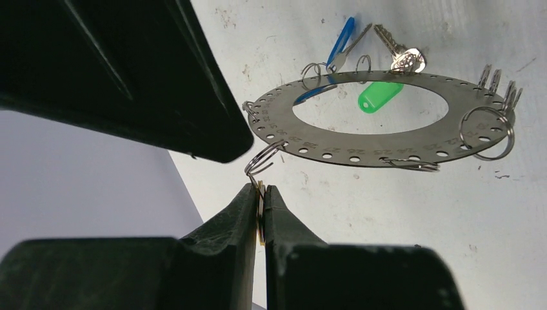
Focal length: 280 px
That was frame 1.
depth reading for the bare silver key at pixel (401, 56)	22.9 centimetres.
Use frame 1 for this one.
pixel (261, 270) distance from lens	4.5 centimetres.
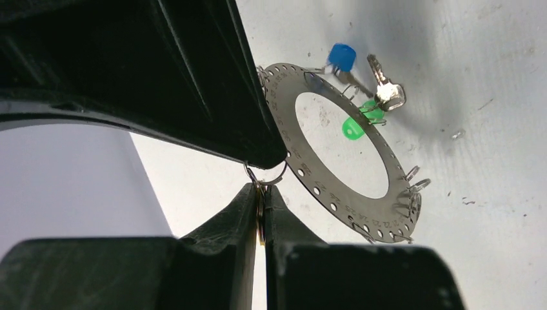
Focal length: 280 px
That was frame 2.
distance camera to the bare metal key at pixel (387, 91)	24.4 centimetres.
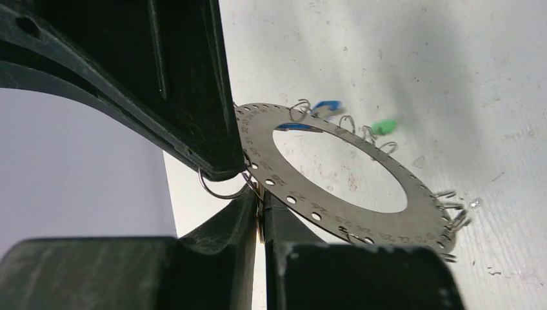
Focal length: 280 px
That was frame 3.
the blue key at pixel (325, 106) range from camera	34.5 centimetres.
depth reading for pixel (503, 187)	23.6 centimetres.
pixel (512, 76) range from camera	22.7 centimetres.
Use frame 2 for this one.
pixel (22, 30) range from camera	7.0 centimetres.
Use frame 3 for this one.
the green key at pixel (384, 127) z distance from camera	30.2 centimetres.
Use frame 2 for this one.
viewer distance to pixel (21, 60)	6.9 centimetres.
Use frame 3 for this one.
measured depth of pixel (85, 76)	9.7 centimetres.
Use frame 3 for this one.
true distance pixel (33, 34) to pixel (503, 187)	31.9 centimetres.
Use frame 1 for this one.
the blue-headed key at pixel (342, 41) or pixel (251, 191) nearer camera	Pixel (251, 191).
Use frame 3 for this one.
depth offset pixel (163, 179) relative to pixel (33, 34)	59.3 centimetres.
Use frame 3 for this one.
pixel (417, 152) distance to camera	28.2 centimetres.
